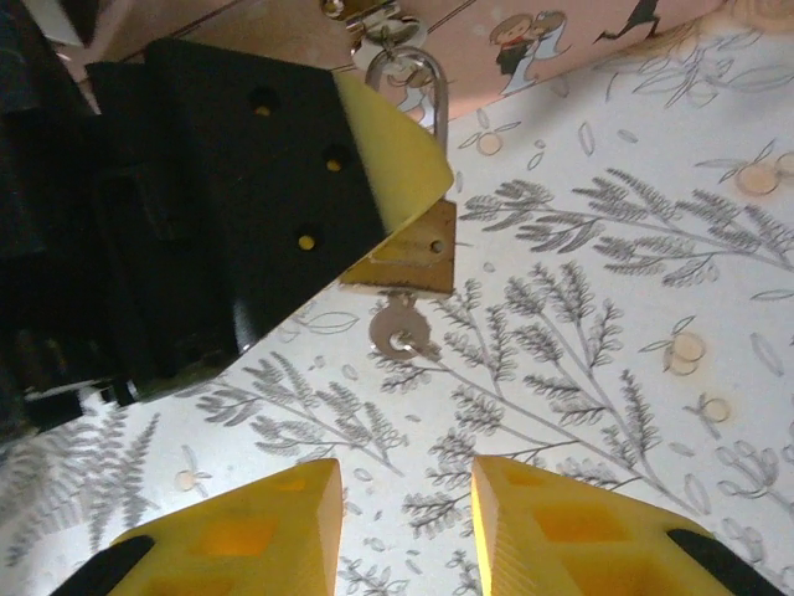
Could you tell me the side and height adjustment to line the gripper up with the padlock at pixel (408, 257)? Roughly is fine. Say it as you would aloud.
Answer: right by zero centimetres and up by three centimetres
Work out how the tool tip must move in its own frame to touch the key at pixel (400, 333). Roughly is fine. Say it as you would aloud.
Answer: left by zero centimetres, up by one centimetre and forward by four centimetres
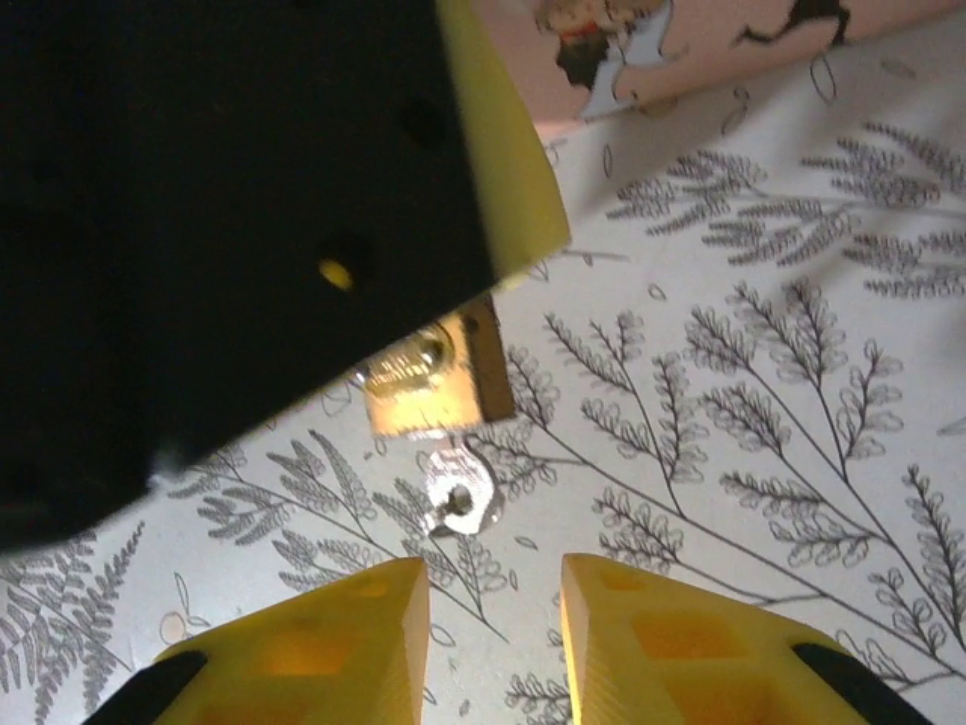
Could you tell me the side and height adjustment to line the gripper up with the small brass padlock at pixel (424, 396)? Roughly is fine. Say it as you would aloud.
Answer: left by one centimetre and up by three centimetres
